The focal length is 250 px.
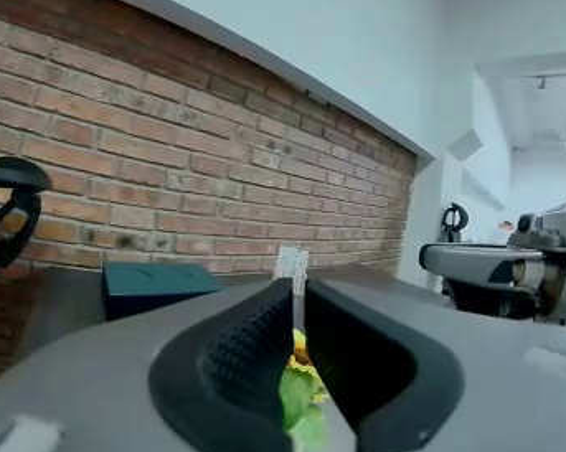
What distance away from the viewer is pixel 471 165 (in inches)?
76.90

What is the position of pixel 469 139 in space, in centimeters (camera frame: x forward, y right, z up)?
(130.3, 121.3, 50.6)

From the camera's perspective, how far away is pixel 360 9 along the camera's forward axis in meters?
0.711

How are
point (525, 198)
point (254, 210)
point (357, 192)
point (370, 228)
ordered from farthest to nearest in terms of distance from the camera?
1. point (525, 198)
2. point (370, 228)
3. point (357, 192)
4. point (254, 210)

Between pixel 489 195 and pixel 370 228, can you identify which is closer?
pixel 370 228

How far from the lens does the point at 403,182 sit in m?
1.404

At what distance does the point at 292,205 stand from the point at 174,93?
1.769 feet

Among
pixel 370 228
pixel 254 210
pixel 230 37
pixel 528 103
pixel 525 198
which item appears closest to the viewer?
pixel 230 37

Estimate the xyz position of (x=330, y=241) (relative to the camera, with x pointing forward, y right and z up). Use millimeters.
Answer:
(1082, 205, -71)

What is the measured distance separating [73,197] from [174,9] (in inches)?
19.55

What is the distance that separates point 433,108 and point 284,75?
1.110 m

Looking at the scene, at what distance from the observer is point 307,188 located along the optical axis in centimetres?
92.9

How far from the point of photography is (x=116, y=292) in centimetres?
40.7

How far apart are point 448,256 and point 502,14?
210.9cm

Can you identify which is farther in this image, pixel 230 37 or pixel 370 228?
pixel 370 228

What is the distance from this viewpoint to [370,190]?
1193 mm

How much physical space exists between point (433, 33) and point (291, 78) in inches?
51.88

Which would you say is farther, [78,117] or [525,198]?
[525,198]

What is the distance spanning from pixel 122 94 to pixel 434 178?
63.87 inches

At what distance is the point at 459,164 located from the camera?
1.525m

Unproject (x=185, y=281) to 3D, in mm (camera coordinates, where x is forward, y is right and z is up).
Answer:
(536, -208, -124)

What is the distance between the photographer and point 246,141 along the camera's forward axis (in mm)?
729

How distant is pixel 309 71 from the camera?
644mm
